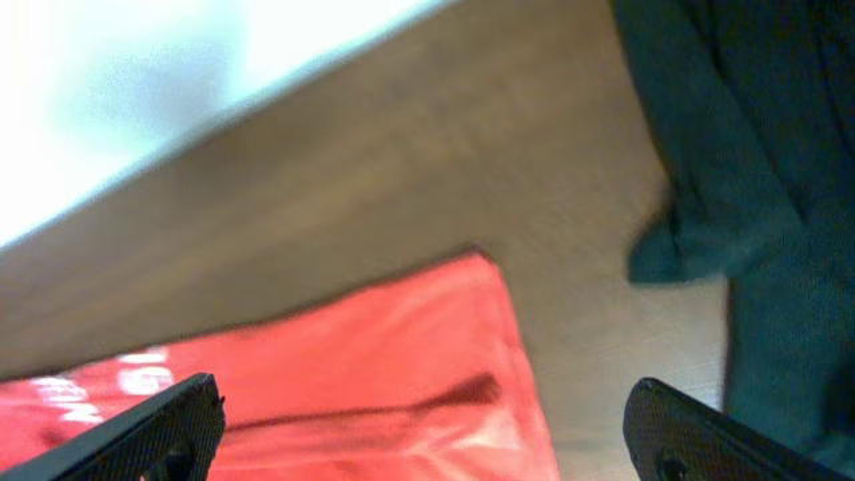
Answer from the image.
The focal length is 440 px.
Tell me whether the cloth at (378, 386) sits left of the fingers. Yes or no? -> Yes.
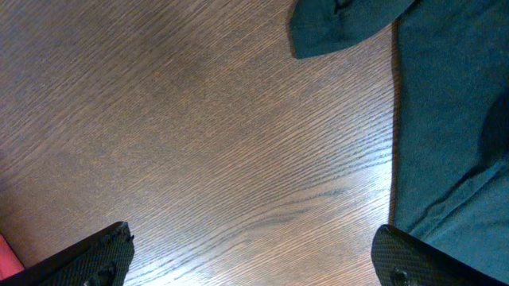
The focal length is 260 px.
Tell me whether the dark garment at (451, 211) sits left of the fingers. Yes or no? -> No.
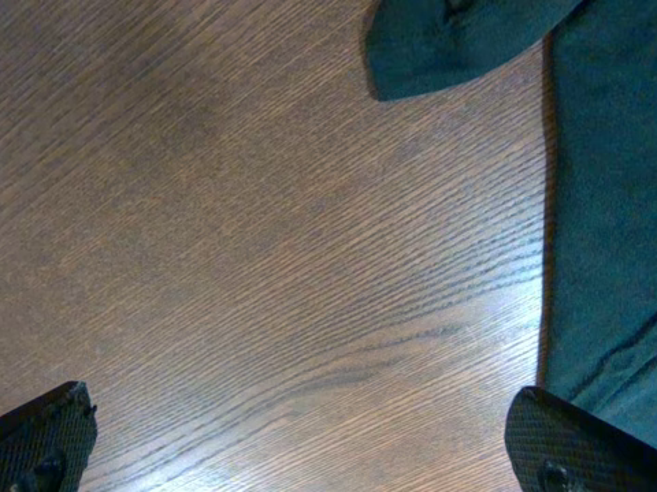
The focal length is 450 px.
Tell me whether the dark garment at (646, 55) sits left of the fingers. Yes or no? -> No.
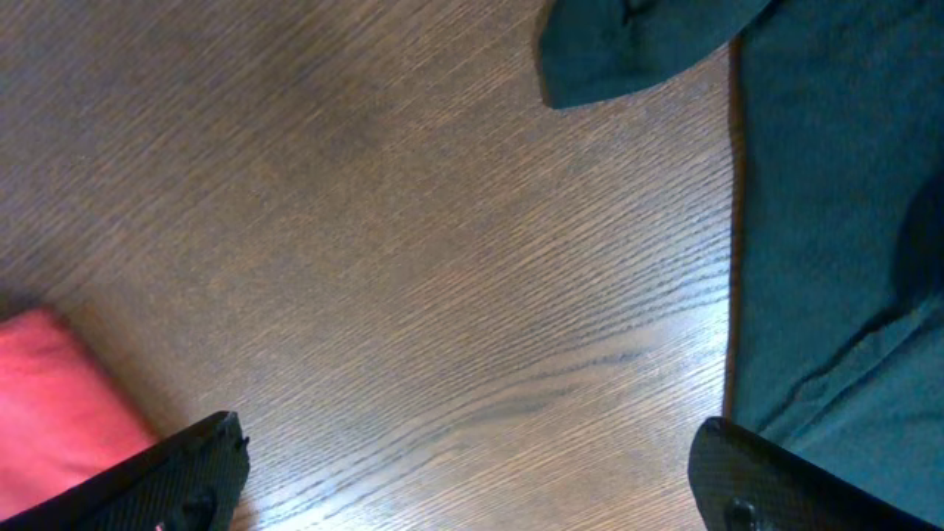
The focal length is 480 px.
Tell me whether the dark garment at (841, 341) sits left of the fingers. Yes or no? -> No.
